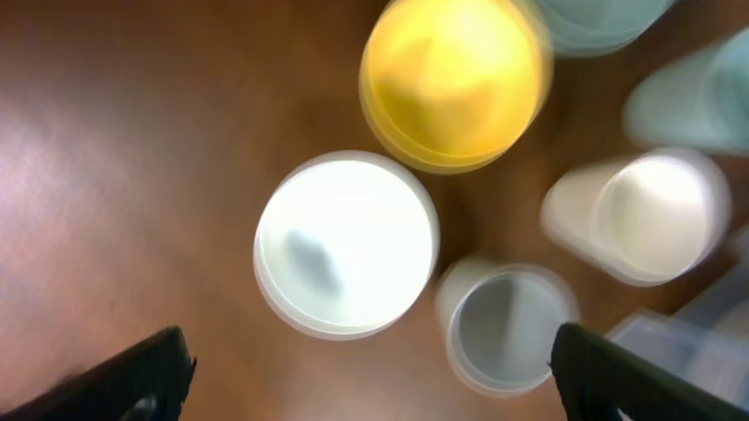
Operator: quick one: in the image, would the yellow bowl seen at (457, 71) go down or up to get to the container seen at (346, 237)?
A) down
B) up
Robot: A)
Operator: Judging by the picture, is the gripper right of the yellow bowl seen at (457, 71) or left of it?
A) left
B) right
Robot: A)
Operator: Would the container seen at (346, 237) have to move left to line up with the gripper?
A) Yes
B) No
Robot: B)
